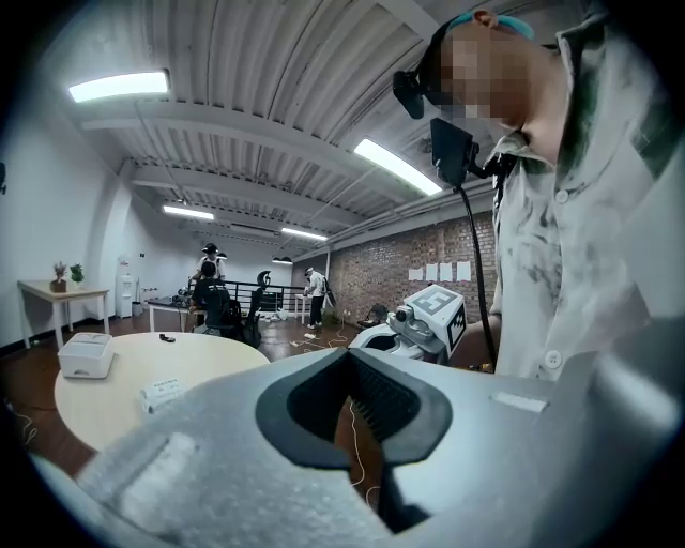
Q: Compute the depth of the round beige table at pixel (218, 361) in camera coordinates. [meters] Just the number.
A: 0.62
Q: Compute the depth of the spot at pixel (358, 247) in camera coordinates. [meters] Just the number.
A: 4.58
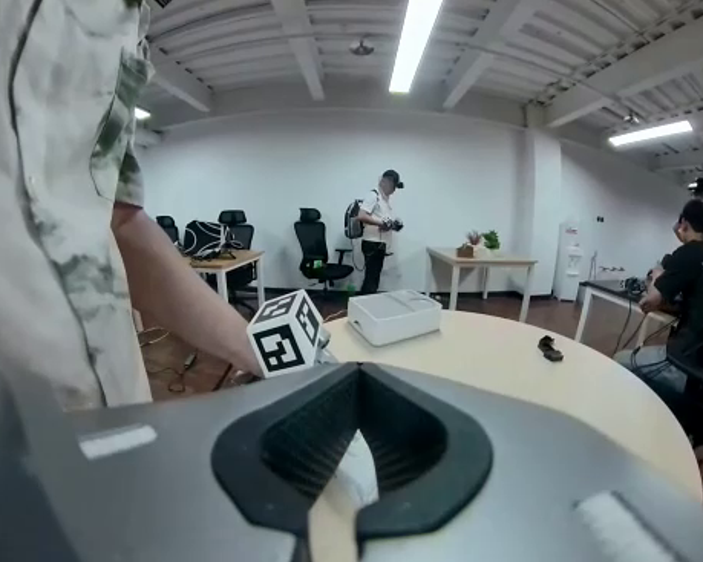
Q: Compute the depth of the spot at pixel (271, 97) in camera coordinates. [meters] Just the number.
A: 2.42
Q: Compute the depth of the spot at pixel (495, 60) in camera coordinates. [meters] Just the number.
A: 1.58
